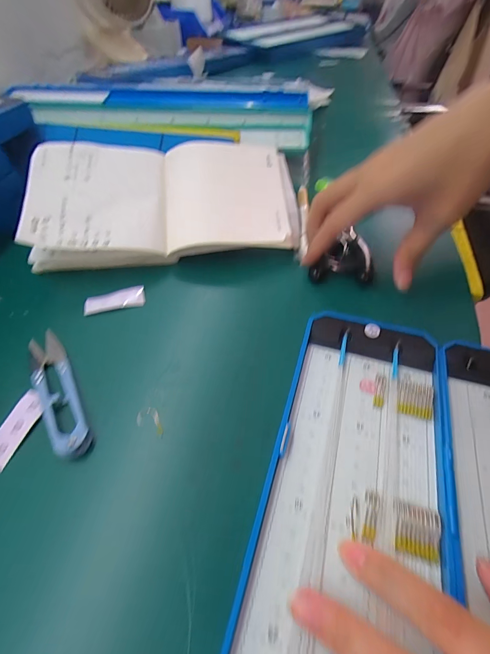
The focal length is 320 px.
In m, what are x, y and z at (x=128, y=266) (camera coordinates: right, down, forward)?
(-0.107, -0.055, 0.298)

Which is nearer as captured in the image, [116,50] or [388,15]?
[116,50]

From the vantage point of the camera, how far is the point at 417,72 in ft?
4.067

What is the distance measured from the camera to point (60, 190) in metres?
0.295

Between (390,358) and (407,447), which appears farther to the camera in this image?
(390,358)

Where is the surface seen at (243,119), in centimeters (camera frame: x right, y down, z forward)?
(-0.2, -28.8, 45.2)

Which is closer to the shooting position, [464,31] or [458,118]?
[458,118]

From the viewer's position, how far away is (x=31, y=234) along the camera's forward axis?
0.261 meters

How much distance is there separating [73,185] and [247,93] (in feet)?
1.117

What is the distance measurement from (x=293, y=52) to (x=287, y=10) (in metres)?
0.476

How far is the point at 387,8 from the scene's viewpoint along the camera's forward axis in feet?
3.605

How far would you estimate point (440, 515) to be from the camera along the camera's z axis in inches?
6.19

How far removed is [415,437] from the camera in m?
0.186

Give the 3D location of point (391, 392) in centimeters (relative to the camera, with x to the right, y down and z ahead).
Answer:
(9.1, 4.1, 20.3)

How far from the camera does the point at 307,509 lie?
6.45 inches

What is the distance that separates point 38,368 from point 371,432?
219mm

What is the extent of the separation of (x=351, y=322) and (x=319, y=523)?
132 mm

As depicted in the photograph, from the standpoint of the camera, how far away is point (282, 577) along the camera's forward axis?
14.4 centimetres

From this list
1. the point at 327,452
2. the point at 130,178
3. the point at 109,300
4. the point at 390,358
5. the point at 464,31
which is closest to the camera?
the point at 327,452

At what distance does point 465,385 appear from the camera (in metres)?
0.207

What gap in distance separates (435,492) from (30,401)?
239 mm

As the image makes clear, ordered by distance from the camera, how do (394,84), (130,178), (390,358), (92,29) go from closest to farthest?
(390,358) < (130,178) < (92,29) < (394,84)

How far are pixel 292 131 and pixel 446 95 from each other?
1.247m
